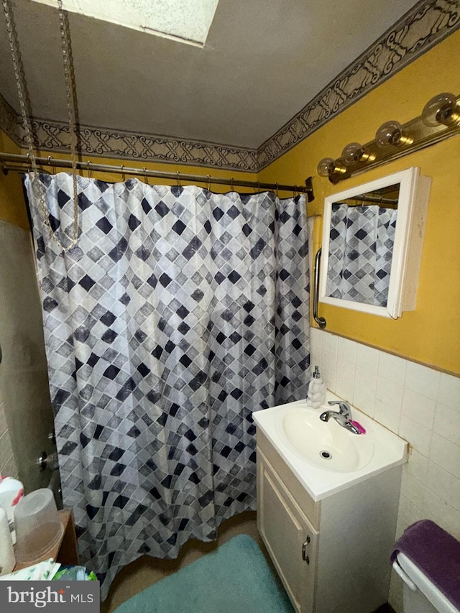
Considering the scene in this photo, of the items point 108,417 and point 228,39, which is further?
point 108,417

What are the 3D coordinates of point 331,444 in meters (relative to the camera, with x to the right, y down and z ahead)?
(0.49, 0.66, 1.15)

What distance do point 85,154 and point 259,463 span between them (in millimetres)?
2058

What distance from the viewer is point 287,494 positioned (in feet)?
3.35

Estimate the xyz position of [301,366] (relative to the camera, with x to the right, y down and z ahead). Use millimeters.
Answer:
(446, 376, 1491)

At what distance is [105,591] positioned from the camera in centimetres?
121

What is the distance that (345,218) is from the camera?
1150 millimetres

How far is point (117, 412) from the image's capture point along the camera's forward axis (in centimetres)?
117

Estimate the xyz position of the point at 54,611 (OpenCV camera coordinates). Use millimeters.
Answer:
(-435, 754, 592)

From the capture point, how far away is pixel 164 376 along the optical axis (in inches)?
48.5

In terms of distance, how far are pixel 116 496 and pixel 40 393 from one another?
2.21 ft

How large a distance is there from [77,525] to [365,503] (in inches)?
51.9

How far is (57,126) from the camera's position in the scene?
4.61ft

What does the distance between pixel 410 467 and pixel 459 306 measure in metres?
0.68

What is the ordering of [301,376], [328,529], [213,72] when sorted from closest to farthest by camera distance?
[328,529], [213,72], [301,376]

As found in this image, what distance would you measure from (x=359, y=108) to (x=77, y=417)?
189 centimetres

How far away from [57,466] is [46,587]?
34.2 inches

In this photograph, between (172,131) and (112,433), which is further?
(172,131)

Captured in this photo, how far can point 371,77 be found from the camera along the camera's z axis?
98 cm

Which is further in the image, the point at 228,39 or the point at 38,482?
the point at 38,482

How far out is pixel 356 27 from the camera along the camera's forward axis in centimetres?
87

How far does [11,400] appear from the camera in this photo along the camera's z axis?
98cm

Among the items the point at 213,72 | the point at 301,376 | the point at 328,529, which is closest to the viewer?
the point at 328,529
